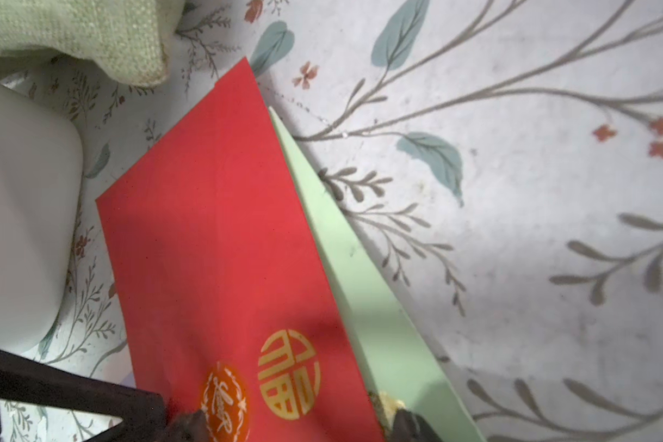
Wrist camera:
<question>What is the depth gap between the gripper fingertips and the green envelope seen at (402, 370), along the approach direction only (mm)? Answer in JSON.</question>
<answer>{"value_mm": 14}</answer>
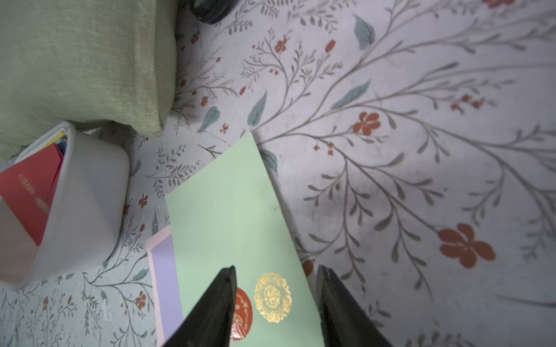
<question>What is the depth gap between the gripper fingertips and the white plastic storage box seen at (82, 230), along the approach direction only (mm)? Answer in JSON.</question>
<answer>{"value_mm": 89}</answer>
